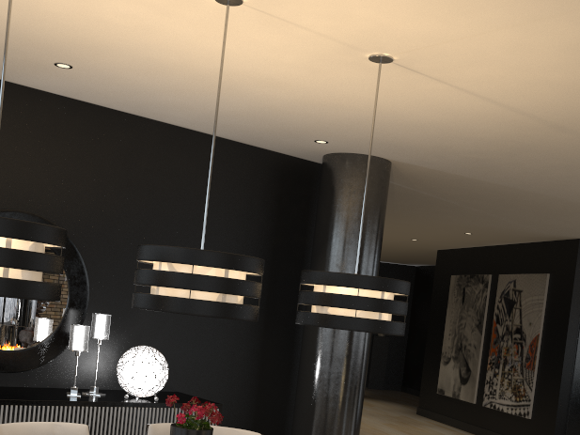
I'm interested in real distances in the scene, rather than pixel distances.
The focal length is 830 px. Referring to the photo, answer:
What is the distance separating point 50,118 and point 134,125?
63 cm

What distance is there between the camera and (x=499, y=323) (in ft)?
37.7

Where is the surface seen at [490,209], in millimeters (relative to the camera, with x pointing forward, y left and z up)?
(8659, -2047, 77)

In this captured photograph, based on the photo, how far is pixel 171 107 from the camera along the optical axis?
572 centimetres

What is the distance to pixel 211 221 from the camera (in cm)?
643

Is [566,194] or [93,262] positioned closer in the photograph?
[93,262]

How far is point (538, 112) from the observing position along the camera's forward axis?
4837 millimetres

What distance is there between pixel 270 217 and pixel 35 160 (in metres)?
1.99

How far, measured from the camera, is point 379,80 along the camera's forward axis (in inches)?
164

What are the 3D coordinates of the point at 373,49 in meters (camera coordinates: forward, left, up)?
(4.07, -0.39, 0.77)

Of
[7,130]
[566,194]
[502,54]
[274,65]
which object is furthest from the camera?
[566,194]

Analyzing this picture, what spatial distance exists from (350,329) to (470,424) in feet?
28.7

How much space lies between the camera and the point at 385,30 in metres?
3.80

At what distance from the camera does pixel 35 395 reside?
512 centimetres

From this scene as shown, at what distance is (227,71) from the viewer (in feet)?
15.5

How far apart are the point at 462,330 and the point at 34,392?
838 cm

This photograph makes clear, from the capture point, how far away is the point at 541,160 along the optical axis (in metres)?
6.07

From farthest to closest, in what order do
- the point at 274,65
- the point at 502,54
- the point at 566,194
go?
the point at 566,194 > the point at 274,65 > the point at 502,54

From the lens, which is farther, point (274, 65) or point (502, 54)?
point (274, 65)

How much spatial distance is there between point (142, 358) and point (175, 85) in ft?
5.77

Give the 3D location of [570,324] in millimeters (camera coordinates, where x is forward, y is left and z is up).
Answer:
(10095, -3410, -1299)

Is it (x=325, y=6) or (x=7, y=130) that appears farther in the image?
(x=7, y=130)

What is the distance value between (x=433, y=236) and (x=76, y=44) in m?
8.01
